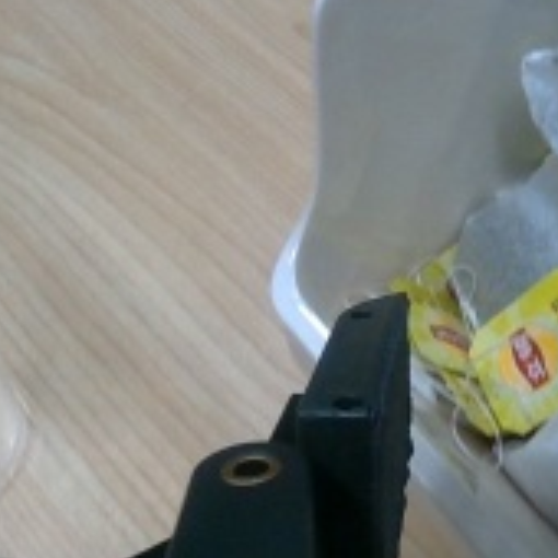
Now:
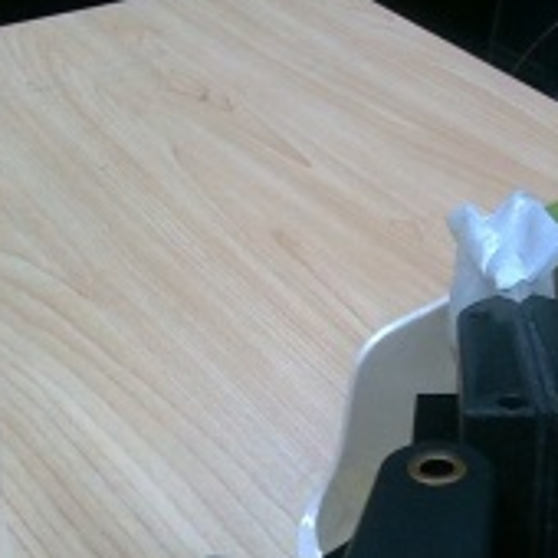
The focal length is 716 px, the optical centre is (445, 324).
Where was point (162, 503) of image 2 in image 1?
[160, 295]
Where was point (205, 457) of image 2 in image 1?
[210, 250]
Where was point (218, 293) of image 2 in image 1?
[231, 88]
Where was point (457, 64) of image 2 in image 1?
out of view
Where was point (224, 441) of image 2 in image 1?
[232, 233]
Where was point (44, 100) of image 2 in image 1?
out of view
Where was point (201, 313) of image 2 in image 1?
[212, 107]
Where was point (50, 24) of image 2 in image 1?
out of view
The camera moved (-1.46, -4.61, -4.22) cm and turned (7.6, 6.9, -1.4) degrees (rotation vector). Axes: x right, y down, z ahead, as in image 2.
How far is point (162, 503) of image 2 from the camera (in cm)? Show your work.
In image 1: (160, 295)
Lens distortion: small
Without the rotation = (160, 295) rotated by (-7.6, -6.9, 1.4) degrees = (53, 383)
Shift in y = 383 - 503 = -120 px
Pixels from centre = 383 - 324 = 59 px
Depth = (focal length × move down - pixels from centre × move ahead) / shift = (716 × (-4.61) - 59 × (-4.22)) / (-120) = (-3300.76 - (-248.98)) / (-120) = -3051.78 / (-120) = 25.4 cm
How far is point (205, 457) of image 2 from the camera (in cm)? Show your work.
In image 1: (210, 250)
Lens distortion: small
Without the rotation = (210, 250) rotated by (-7.6, -6.9, 1.4) degrees = (112, 337)
Shift in y = 337 - 457 = -120 px
Pixels from centre = 337 - 324 = 13 px
Depth = (focal length × move down - pixels from centre × move ahead) / shift = (716 × (-4.61) - 13 × (-4.22)) / (-120) = (-3300.76 - (-54.86)) / (-120) = -3245.9 / (-120) = 27.0 cm
